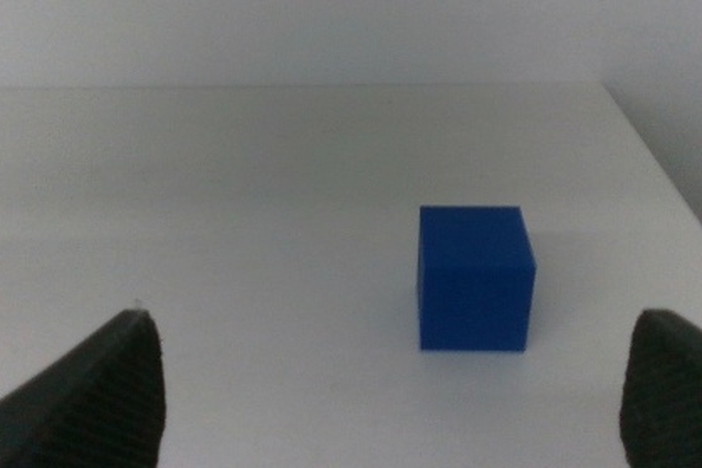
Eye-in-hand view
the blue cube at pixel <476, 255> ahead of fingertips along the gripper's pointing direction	8 inches
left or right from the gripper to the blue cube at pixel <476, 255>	right
